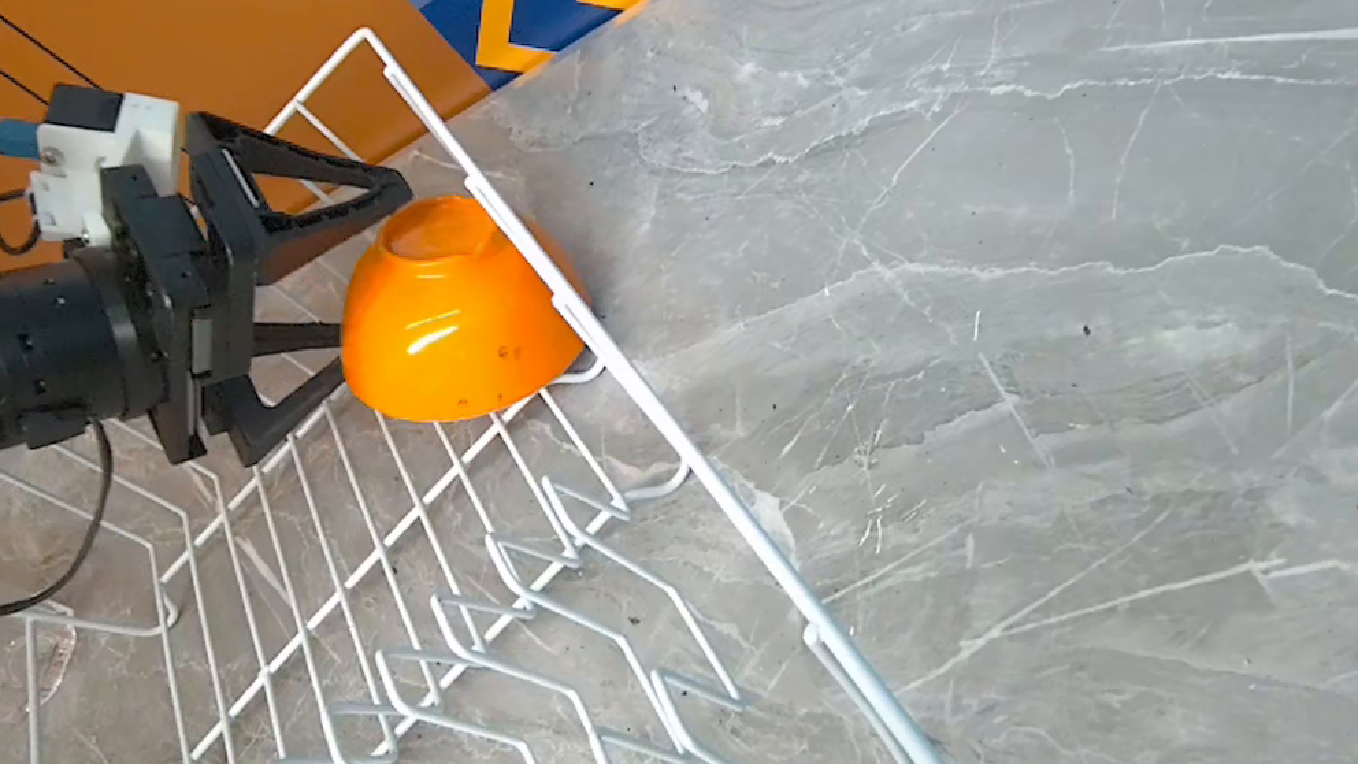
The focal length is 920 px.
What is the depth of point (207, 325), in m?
0.327
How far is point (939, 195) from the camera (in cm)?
39.3
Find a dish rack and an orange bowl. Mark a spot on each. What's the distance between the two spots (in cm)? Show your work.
Dish rack: pixel (478, 655), depth ≈ 39.0 cm
Orange bowl: pixel (459, 341), depth ≈ 41.5 cm
Offset across the image ≈ 12.6 cm
Depth offset = 41.5 - 39.0 = 2.5 cm
Straight-line distance = √(offset across the image² + depth offset²) = √(12.6² + 2.5²) = 12.8 cm
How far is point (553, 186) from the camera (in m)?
0.526
